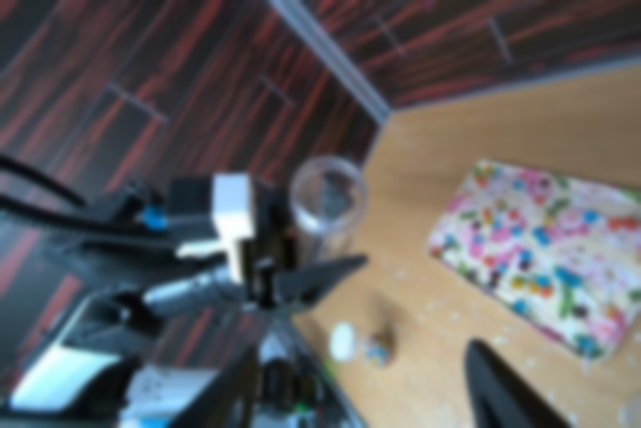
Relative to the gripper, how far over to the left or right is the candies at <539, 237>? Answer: right 27.4 centimeters
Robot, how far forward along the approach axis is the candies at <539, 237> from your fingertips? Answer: 27.6 centimeters
